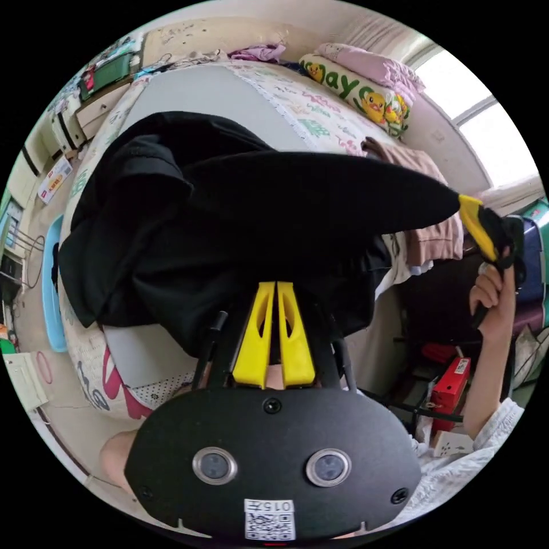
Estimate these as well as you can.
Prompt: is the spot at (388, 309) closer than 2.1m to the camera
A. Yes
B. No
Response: A.

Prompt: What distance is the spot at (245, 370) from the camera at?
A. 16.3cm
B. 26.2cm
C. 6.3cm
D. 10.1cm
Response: C.

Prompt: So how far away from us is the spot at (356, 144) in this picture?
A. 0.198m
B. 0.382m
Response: B.

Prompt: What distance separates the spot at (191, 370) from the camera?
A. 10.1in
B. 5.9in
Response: B.

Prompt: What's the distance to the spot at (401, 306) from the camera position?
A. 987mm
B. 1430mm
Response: A.

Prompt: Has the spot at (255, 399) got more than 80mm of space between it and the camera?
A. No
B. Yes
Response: A.

